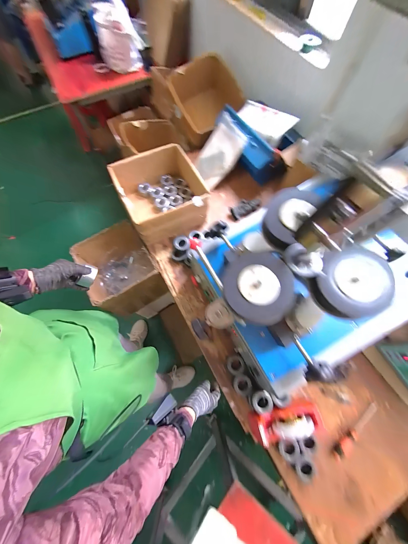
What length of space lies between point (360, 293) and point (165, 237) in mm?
695

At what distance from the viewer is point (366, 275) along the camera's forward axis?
0.343 m

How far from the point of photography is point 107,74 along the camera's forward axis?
119.5cm

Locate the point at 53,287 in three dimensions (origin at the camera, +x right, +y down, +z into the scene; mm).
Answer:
(-366, 37, 468)

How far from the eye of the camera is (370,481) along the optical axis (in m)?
0.553

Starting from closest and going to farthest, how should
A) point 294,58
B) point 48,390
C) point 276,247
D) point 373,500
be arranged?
point 48,390 < point 276,247 < point 373,500 < point 294,58

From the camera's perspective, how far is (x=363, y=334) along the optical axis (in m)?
0.518

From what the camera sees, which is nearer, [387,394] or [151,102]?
[387,394]

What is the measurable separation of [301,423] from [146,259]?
0.930 metres

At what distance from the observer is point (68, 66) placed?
49.61 inches

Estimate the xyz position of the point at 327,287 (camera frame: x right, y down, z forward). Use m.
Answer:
(0.224, 0.029, 0.351)

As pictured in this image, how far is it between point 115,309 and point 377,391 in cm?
103.5

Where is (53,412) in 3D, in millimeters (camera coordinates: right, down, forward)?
(-180, 169, 232)

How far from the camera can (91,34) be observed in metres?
1.123

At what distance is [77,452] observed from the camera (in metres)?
0.376

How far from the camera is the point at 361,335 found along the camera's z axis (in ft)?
1.700

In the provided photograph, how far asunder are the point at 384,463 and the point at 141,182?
133.1cm

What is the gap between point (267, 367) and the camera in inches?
21.58

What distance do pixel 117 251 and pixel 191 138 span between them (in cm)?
74.1

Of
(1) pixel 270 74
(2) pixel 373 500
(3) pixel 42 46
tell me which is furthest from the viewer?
(3) pixel 42 46

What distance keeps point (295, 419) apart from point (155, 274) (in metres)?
0.672

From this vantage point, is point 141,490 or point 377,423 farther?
point 377,423

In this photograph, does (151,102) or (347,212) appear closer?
(347,212)
